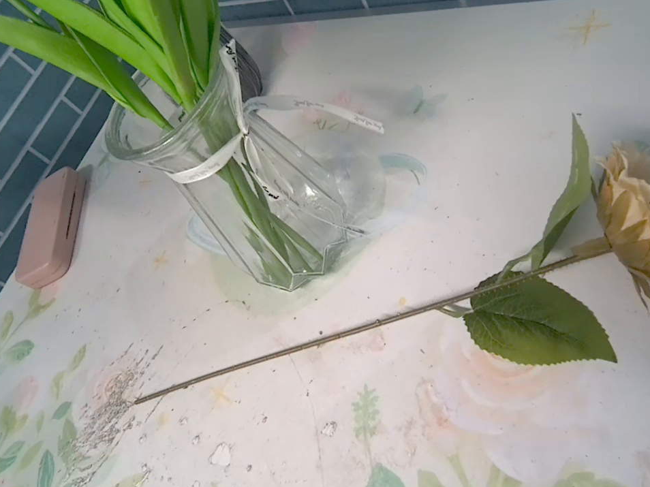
Estimate depth: the pink case @ (51, 229). Use mm. Leave out the unit. 594
Quick question, how long is the pink case @ (51, 229), in mm? Leave out the unit. 165
